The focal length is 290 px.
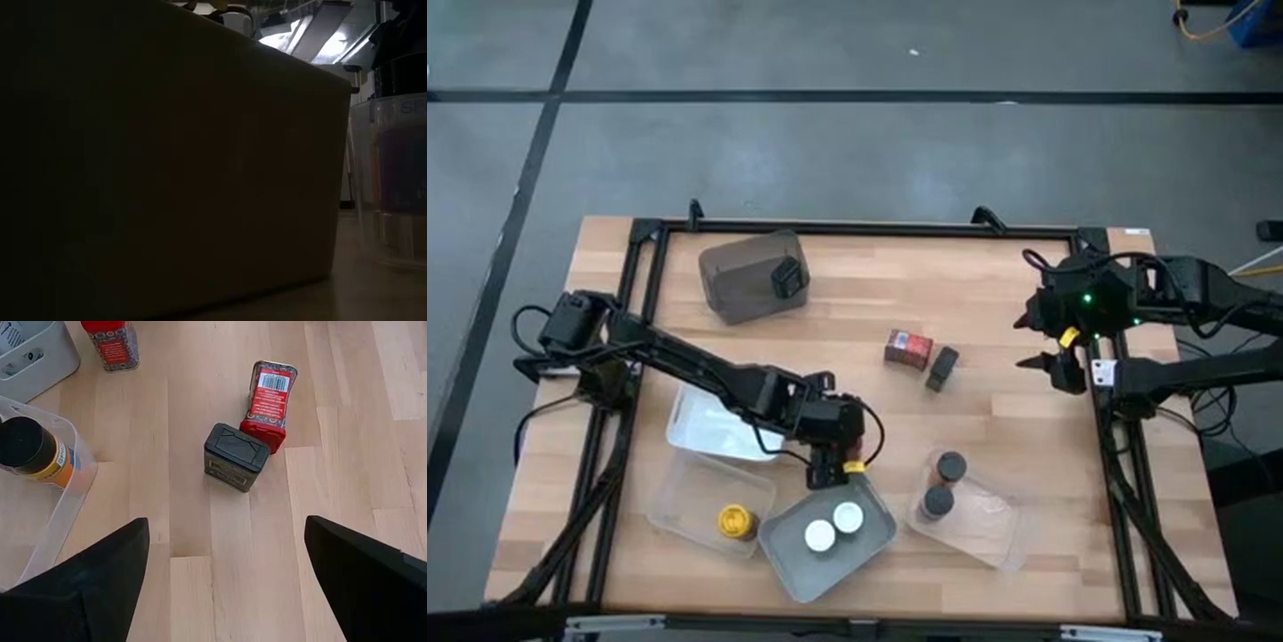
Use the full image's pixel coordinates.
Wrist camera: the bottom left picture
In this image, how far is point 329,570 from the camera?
92 mm

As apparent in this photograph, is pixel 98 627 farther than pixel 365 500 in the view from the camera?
No

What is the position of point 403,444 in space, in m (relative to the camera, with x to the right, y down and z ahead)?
(0.232, -0.045, 0.363)

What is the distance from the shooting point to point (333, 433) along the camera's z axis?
0.365m

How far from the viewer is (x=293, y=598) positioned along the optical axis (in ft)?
1.031

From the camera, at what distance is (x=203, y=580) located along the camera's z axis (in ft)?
1.035

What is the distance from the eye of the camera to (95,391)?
1.218ft

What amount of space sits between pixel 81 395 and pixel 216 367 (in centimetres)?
18.2

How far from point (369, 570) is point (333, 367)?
37.9 cm

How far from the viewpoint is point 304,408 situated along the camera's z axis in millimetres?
372

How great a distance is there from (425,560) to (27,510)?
1.498ft

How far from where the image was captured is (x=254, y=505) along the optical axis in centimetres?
33.9

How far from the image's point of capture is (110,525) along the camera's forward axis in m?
0.328

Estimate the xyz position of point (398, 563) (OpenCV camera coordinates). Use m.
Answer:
(0.043, 0.019, 0.070)

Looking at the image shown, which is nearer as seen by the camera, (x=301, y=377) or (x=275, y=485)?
(x=275, y=485)

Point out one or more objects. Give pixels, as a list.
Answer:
- clear tray (0, 535)

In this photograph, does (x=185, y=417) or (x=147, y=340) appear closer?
(x=185, y=417)

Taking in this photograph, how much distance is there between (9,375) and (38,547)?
0.654 ft
